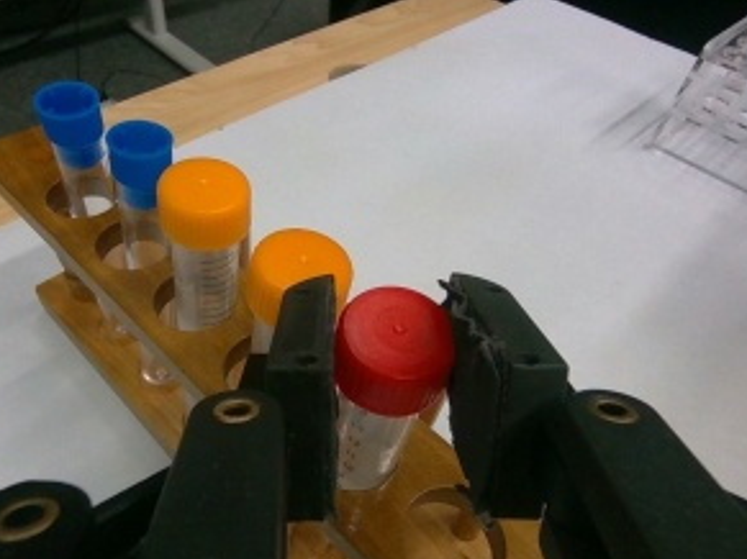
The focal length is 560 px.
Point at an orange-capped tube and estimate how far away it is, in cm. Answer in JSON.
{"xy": [299, 255], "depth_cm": 11.2}
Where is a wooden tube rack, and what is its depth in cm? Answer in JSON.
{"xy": [404, 555], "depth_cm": 11.6}
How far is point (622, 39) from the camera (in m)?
0.507
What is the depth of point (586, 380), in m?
0.255
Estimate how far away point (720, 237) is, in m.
0.332
